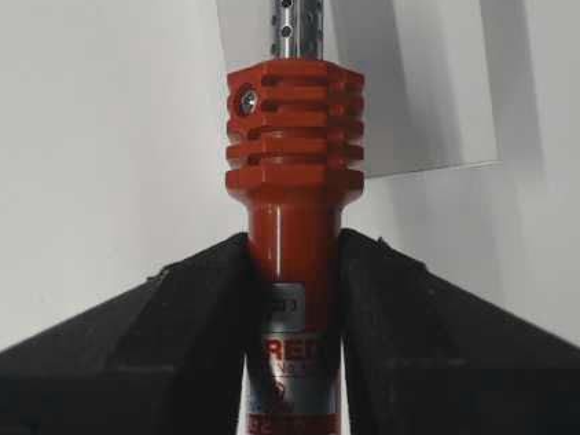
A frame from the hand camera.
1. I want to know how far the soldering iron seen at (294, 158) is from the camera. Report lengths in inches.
It's roughly 5.9 inches from the lens.
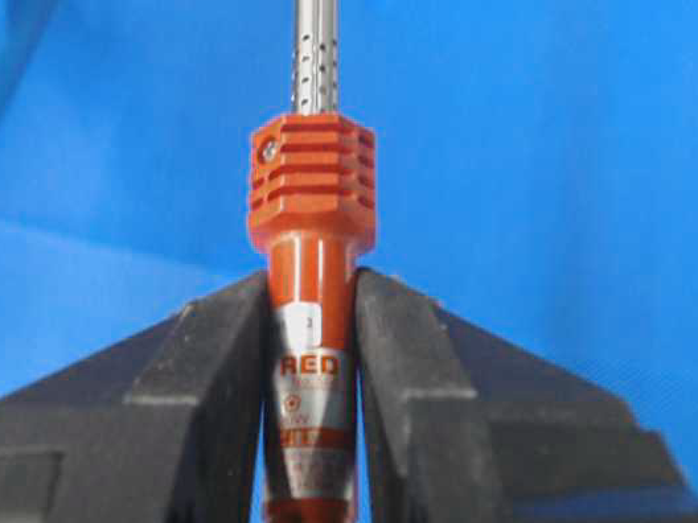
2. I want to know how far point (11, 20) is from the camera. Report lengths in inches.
It's roughly 11.7 inches from the lens.
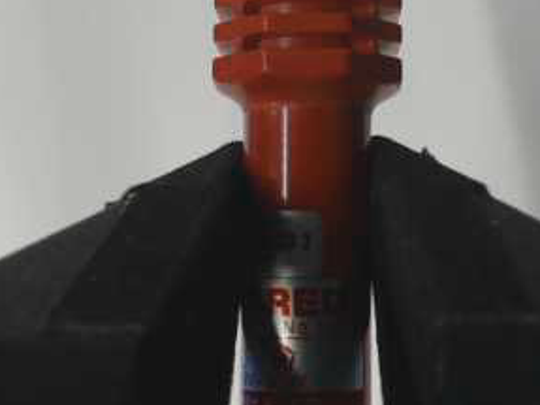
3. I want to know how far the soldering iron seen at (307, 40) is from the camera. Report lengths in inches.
It's roughly 5.8 inches from the lens.
